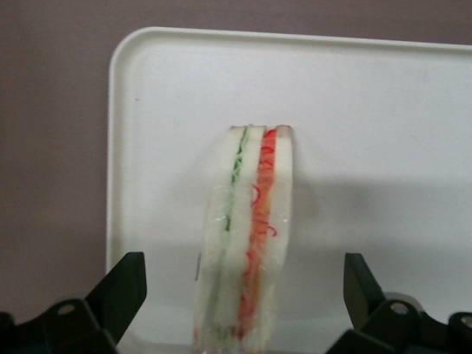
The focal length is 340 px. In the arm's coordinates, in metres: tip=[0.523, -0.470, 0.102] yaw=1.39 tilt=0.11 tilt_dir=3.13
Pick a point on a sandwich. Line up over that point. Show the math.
Sandwich: at (249, 233)
Spot straight below the gripper: (250, 247)
Error right in the picture ≈ 0.000 m
Error up in the picture ≈ 0.006 m
Picture right, in the arm's axes = (cos(yaw), sin(yaw)) = (cos(1.39), sin(1.39)) = (0.180, 0.984)
Picture up, in the arm's axes = (-sin(yaw), cos(yaw)) = (-0.984, 0.180)
Move = error right · picture right + error up · picture up = 0.000 · (0.180, 0.984) + 0.006 · (-0.984, 0.180) = (-0.006, 0.001) m
Target = tip + move = (0.523, -0.470) + (-0.006, 0.001) = (0.517, -0.469) m
Distance to move = √((-0.006)² + 0.001²) = 0.006 m
Lined up already (within 0.02 m)? 0.006 < 0.02, so yes
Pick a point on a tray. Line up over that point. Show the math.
Tray: at (409, 129)
Spot straight below the gripper: (250, 247)
Error right in the picture ≈ 0.116 m
Error up in the picture ≈ 0.061 m
Picture right, in the arm's axes = (cos(yaw), sin(yaw)) = (cos(1.39), sin(1.39)) = (0.180, 0.984)
Picture up, in the arm's axes = (-sin(yaw), cos(yaw)) = (-0.984, 0.180)
Move = error right · picture right + error up · picture up = 0.116 · (0.180, 0.984) + 0.061 · (-0.984, 0.180) = (-0.039, 0.125) m
Target = tip + move = (0.523, -0.470) + (-0.039, 0.125) = (0.484, -0.345) m
Distance to move = √((-0.039)² + 0.125²) = 0.131 m
Lined up already (within 0.02 m)? 0.131 ≥ 0.02, so no
